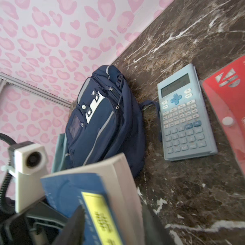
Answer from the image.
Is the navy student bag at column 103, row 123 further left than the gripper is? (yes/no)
yes
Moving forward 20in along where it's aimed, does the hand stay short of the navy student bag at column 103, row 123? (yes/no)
no
